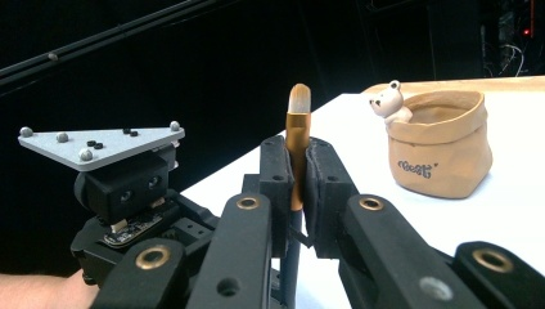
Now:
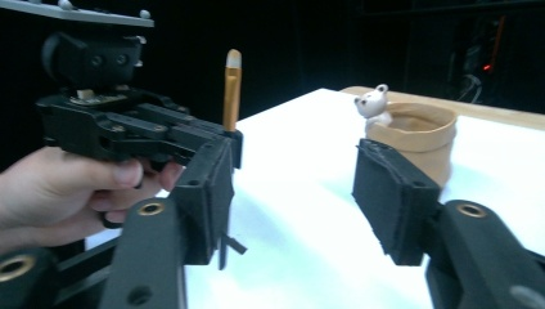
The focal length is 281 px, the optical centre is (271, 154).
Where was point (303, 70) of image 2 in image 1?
[324, 78]
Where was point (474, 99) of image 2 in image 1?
[519, 70]
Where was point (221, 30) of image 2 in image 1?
[238, 57]
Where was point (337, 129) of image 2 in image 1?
[363, 132]
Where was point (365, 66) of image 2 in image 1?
[387, 60]
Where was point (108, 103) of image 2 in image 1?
moved
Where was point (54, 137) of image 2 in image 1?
moved
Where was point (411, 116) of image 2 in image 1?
[435, 106]
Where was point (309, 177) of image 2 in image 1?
hidden
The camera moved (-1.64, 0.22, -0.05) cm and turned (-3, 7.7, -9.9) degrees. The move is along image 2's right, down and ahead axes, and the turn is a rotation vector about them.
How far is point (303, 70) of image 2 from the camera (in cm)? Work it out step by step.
Same point in image 1: (324, 78)
Lens distortion: small
With the camera's turn undone = (324, 78) rotated by (3, -7.7, 9.9) degrees = (300, 71)
Parallax in x = 300 - 303 = -3 px, too small to triangulate
Depth: about 135.2 cm
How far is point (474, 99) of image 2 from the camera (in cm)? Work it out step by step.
Same point in image 1: (519, 70)
Lens distortion: small
With the camera's turn undone = (519, 70) rotated by (3, -7.7, 9.9) degrees = (472, 100)
Parallax in x = 472 - 474 = -2 px, too small to triangulate
Depth: about 160.1 cm
